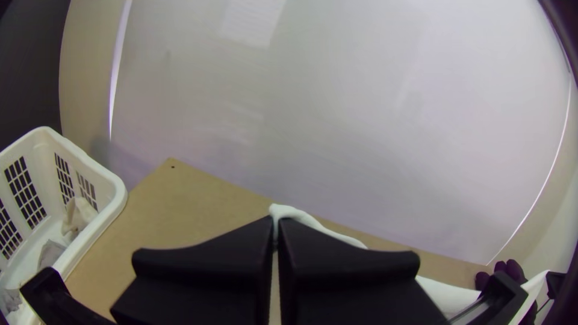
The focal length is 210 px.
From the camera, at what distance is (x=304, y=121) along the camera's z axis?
0.439 m

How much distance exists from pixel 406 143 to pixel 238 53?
1.414 ft

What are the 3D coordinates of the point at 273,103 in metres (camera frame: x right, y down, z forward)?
(-0.002, -0.135, 0.433)

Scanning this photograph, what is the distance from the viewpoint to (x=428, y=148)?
404mm

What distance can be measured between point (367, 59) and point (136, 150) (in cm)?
68.4

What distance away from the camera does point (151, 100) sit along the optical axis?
47.8cm

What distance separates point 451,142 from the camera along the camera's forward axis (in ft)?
1.253

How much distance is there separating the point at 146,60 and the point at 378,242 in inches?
28.59

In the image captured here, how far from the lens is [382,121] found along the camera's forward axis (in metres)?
0.405

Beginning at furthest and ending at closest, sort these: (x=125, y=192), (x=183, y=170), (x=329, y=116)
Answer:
1. (x=329, y=116)
2. (x=183, y=170)
3. (x=125, y=192)

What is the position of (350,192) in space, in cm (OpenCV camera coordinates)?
(19.0, 6.6, 49.3)

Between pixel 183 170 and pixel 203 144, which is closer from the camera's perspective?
pixel 183 170

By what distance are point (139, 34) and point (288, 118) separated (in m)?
0.481

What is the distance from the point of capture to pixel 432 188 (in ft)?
1.460

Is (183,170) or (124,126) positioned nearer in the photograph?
(183,170)

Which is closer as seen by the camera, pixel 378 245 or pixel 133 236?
pixel 133 236

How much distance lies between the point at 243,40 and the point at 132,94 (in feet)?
1.208

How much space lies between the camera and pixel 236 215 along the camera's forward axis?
0.331 m

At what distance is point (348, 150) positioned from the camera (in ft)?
1.471

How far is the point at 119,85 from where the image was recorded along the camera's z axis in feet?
1.557

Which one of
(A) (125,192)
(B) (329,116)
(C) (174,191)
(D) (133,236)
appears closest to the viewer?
(D) (133,236)

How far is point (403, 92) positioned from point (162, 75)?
57.6 cm

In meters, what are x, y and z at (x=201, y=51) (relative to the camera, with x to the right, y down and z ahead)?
(-0.166, -0.263, 0.402)
